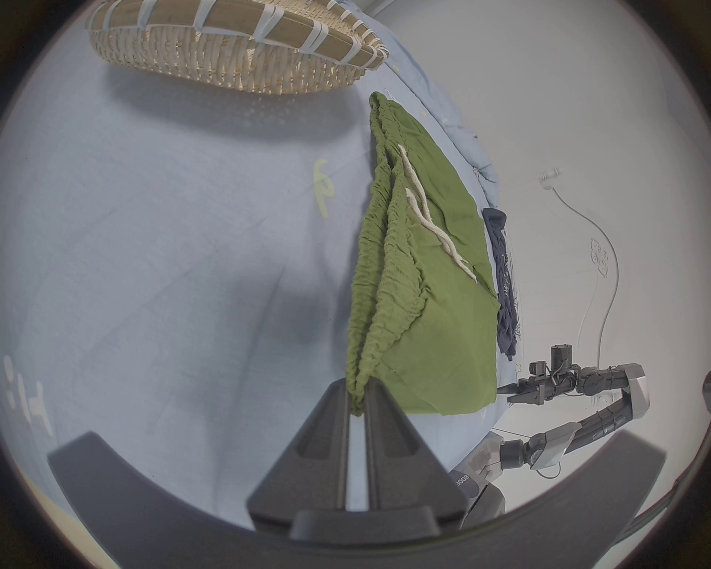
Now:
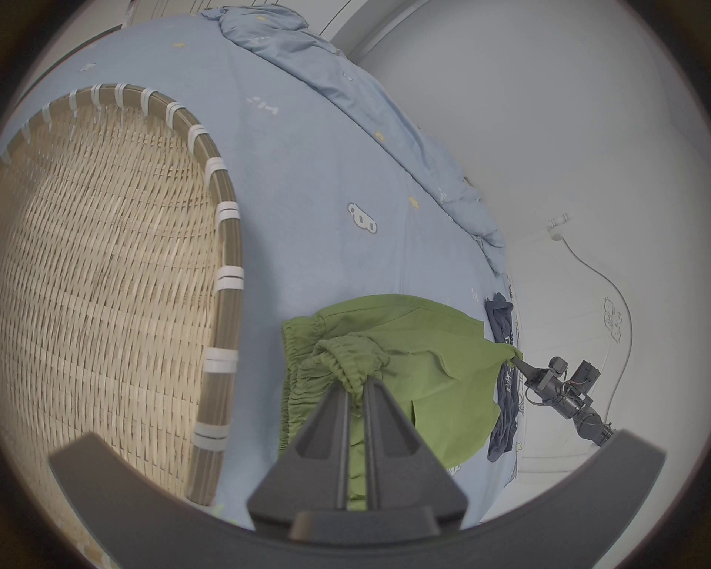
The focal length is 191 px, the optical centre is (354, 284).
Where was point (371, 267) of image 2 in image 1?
hidden
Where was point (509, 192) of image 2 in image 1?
[506, 149]
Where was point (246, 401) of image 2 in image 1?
[347, 120]
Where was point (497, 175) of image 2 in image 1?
[494, 131]
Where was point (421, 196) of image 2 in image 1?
[427, 114]
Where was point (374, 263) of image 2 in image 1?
hidden
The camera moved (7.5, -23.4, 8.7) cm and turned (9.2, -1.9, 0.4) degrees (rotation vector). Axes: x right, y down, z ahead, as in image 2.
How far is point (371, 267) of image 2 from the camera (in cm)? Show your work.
In image 1: hidden, so can't triangulate
Estimated depth ~ 23.6 cm
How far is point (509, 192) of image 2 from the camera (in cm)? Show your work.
In image 1: (506, 149)
Lens distortion: too large to triangulate
Estimated depth ~ 126.5 cm
